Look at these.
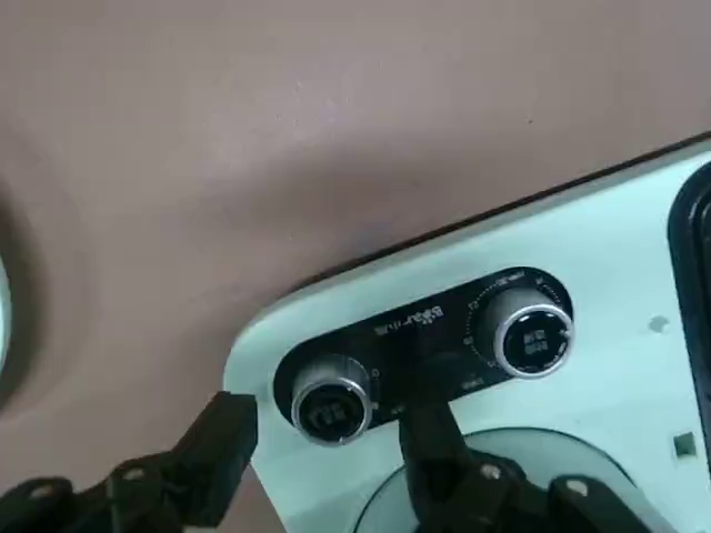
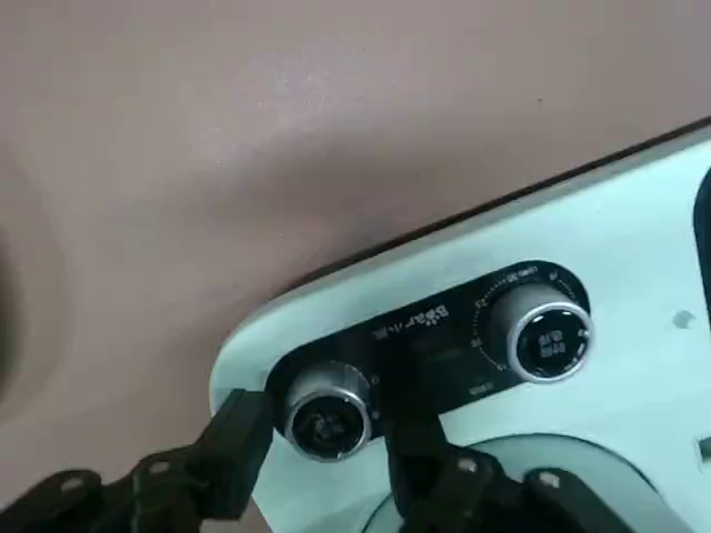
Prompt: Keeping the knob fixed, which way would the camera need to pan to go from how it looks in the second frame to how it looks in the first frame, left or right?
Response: Right

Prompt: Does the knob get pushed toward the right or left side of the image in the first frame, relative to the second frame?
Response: Left

